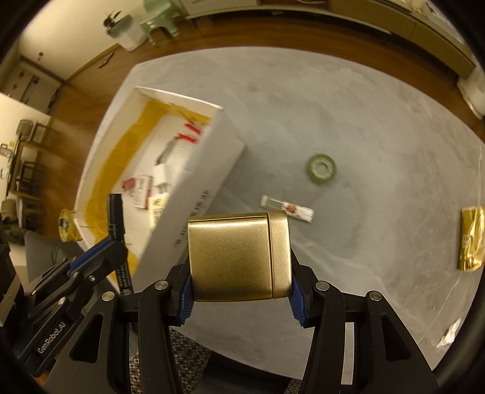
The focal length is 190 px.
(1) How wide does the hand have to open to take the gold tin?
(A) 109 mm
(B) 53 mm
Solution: (B) 53 mm
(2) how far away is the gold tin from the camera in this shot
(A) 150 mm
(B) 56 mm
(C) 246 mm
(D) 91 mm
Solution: (D) 91 mm
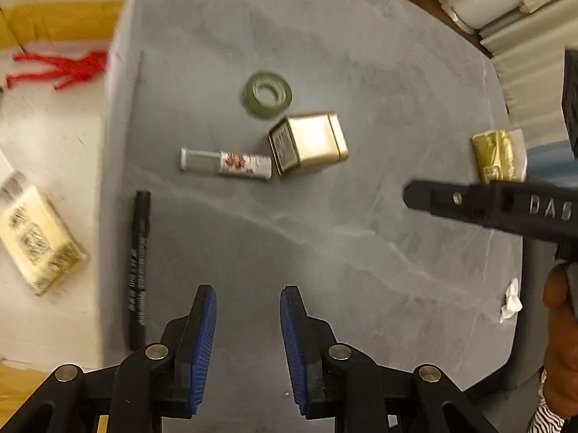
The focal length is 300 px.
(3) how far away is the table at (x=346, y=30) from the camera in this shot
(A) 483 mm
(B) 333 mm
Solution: (B) 333 mm
